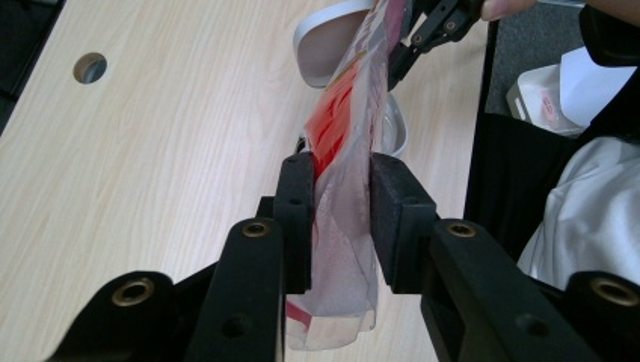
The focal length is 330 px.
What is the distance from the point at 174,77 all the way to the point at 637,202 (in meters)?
0.537

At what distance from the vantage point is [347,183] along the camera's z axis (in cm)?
10.2

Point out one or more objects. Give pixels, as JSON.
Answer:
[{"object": "pouch", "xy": [347, 113]}]

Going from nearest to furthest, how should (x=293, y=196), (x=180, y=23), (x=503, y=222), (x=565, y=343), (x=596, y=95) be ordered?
(x=565, y=343) < (x=293, y=196) < (x=503, y=222) < (x=180, y=23) < (x=596, y=95)

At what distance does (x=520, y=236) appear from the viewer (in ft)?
1.338

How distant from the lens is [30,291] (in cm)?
37.8

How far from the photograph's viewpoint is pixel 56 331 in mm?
365

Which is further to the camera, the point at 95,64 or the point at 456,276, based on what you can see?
the point at 95,64

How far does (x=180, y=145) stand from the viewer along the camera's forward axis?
409 millimetres

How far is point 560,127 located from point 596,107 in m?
0.096

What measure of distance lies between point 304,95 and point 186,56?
0.175m

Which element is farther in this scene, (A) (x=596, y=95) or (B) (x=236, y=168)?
(A) (x=596, y=95)

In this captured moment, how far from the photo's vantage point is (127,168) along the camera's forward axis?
408 mm

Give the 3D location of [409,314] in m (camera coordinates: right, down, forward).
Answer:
(0.093, 0.138, 0.338)

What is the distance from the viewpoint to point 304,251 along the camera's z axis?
86 millimetres

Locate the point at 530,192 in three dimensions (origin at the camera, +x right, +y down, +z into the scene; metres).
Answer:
(0.270, 0.014, 0.418)

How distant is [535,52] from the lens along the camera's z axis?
106.9cm

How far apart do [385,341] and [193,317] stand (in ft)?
1.029
